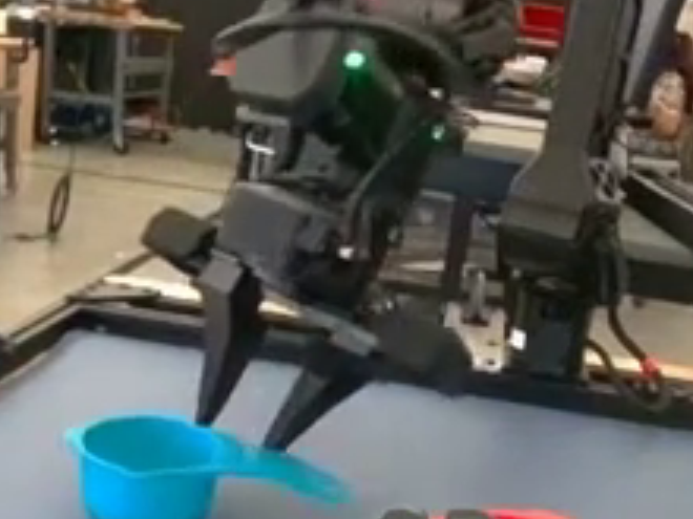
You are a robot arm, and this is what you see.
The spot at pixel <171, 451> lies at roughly 52.0 cm from the camera.
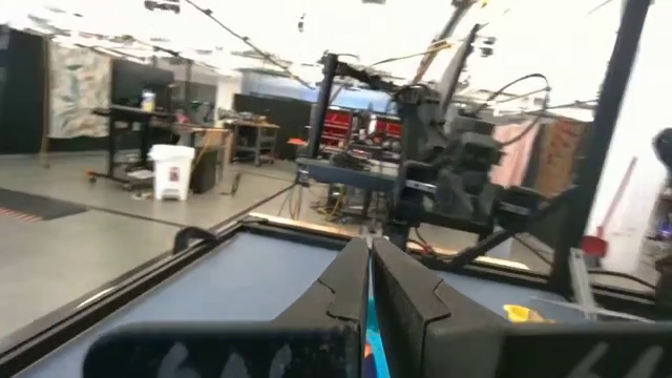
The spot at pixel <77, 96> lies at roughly 488.1 cm from the camera.
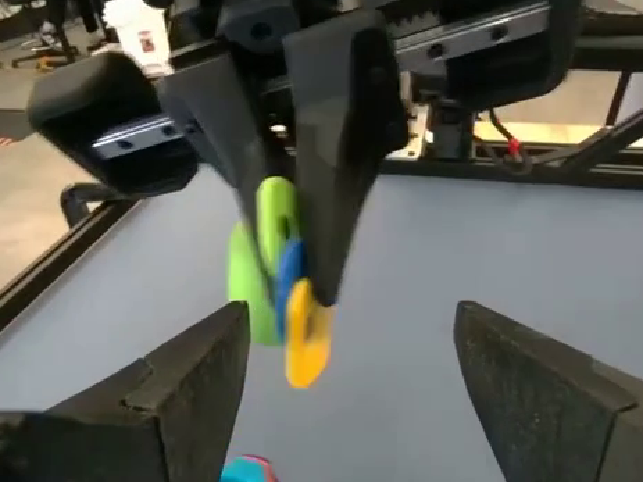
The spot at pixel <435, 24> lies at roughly 14.3 cm from the camera.
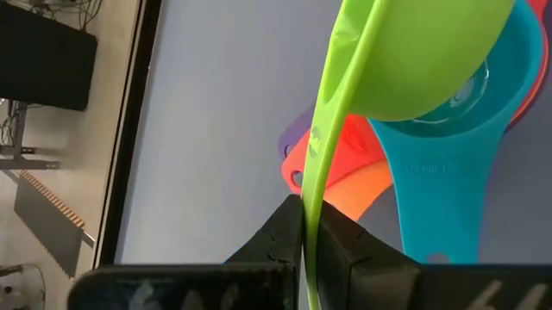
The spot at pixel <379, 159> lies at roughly 13.6 cm from the camera.
